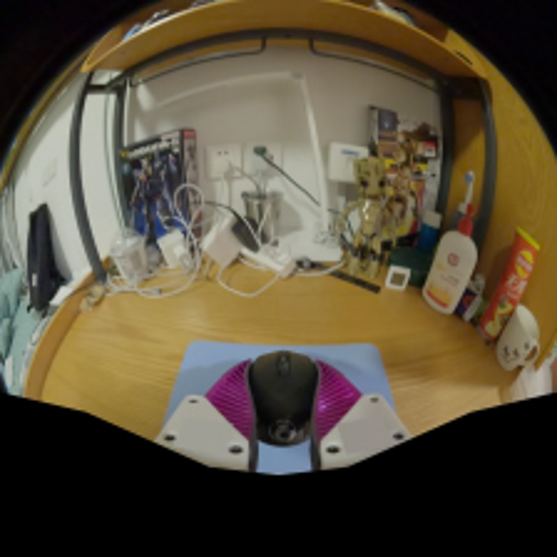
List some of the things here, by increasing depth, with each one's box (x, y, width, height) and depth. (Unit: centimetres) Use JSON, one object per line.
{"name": "blue mouse pad", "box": [164, 341, 231, 134], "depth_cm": 25.5}
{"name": "white pump bottle", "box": [423, 204, 54, 109], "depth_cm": 26.4}
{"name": "model kit box", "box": [371, 107, 69, 137], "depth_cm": 35.8}
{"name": "small white square thermometer", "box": [385, 266, 25, 25], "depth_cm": 37.0}
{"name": "model kit box", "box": [119, 129, 80, 112], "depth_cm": 39.1}
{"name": "white power strip", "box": [241, 246, 55, 32], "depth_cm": 41.1}
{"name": "white power adapter", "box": [201, 214, 43, 55], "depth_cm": 41.3}
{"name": "gold robot figure", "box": [336, 154, 62, 124], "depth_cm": 41.6}
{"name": "white power adapter", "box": [157, 229, 34, 40], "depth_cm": 43.3}

